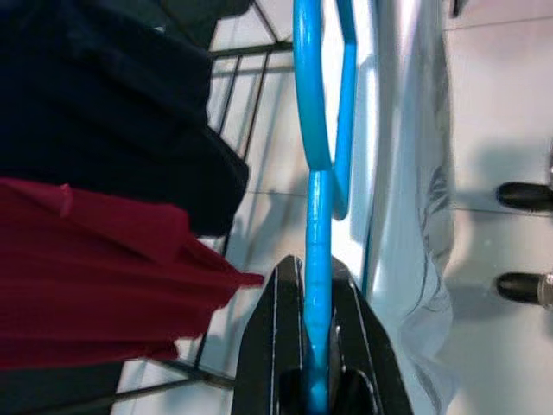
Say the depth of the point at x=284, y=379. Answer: 6.3 centimetres
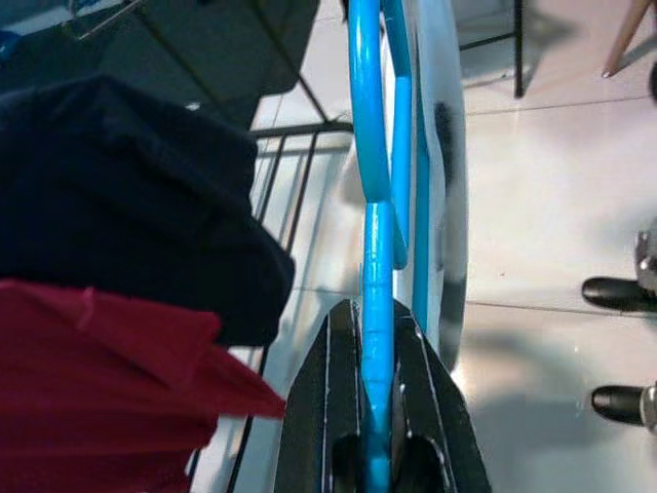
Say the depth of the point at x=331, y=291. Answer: 101.8 centimetres
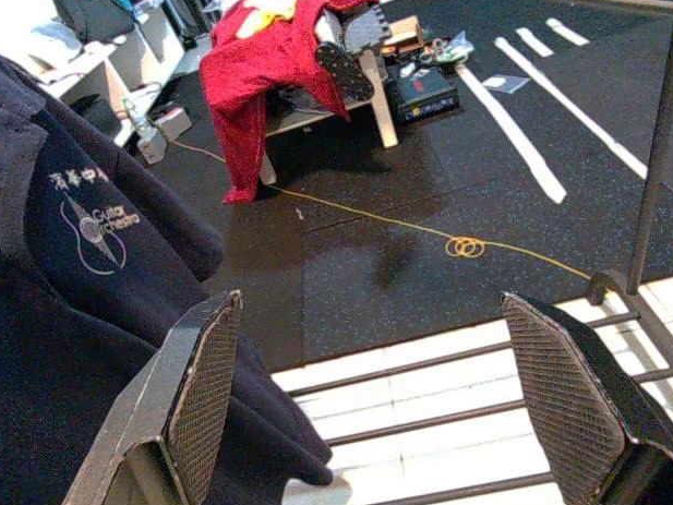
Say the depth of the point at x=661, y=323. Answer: 72.1 centimetres
